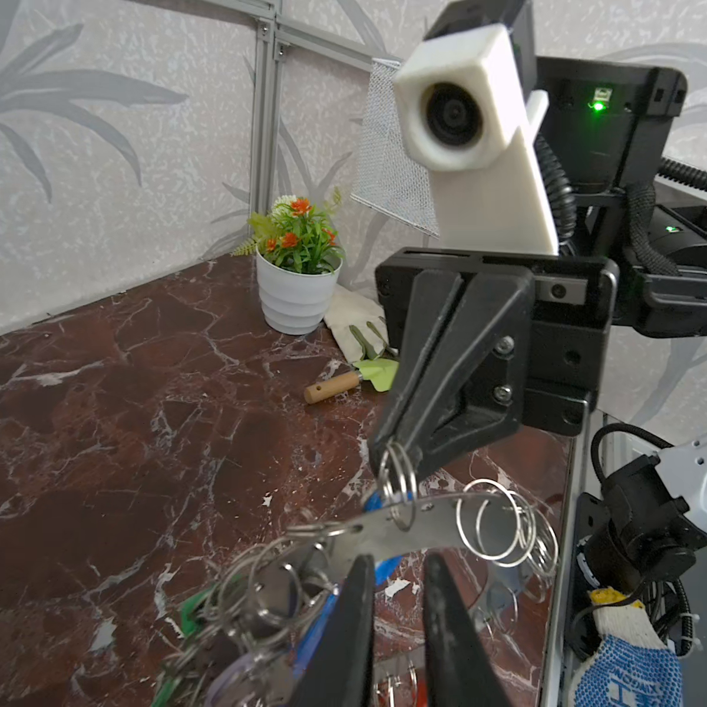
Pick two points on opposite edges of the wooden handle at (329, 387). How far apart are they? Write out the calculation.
True span ≈ 8.5 cm
Edge pixels: (304, 396), (360, 378)
Span in the image = √((360 - 304)² + (396 - 378)²) = 59 px
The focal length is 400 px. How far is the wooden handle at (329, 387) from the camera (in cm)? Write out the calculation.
Distance from the camera = focal length · true span / span in the image = 400 · 8.5 / 59 = 57.6 cm
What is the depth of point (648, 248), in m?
0.221
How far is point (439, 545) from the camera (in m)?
0.115
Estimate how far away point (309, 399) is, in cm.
53.6
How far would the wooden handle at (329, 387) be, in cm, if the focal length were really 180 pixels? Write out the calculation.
Distance from the camera = focal length · true span / span in the image = 180 · 8.5 / 59 = 25.9 cm
